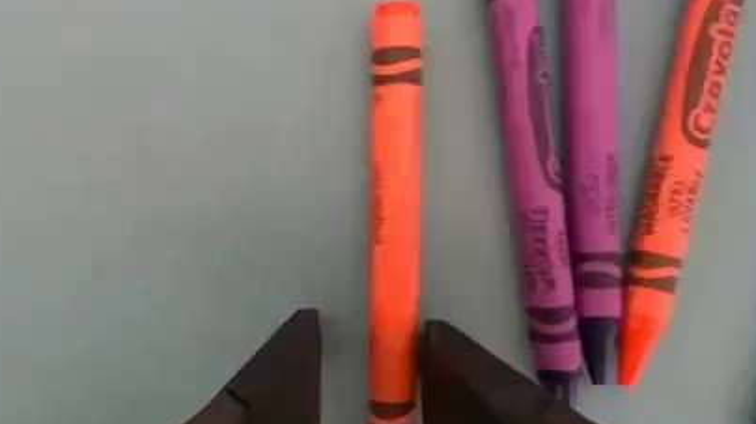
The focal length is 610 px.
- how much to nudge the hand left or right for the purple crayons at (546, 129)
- right: 0.028 metres
